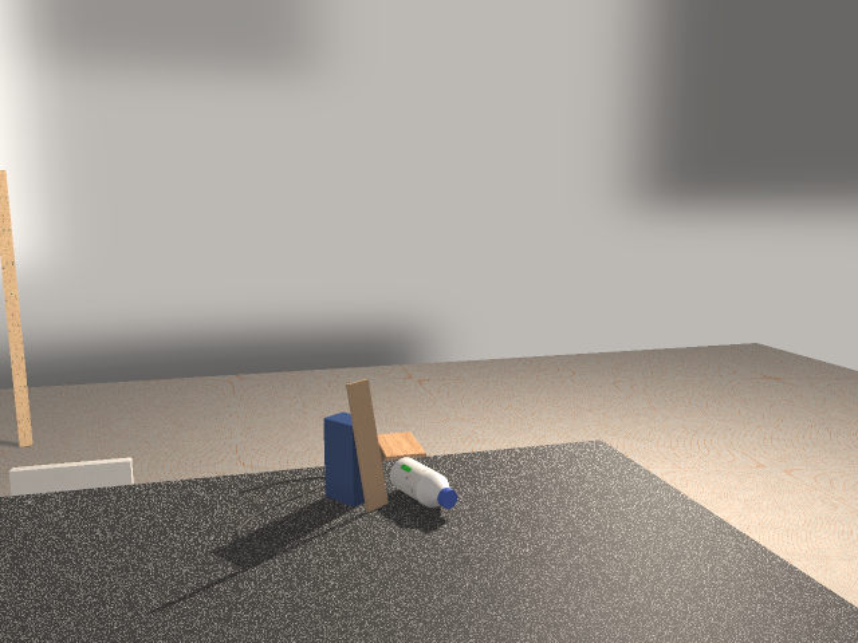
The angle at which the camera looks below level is 10 degrees.
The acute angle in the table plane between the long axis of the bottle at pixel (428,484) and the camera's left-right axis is 56 degrees.
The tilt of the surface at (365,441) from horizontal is 79 degrees.
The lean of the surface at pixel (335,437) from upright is 0 degrees.
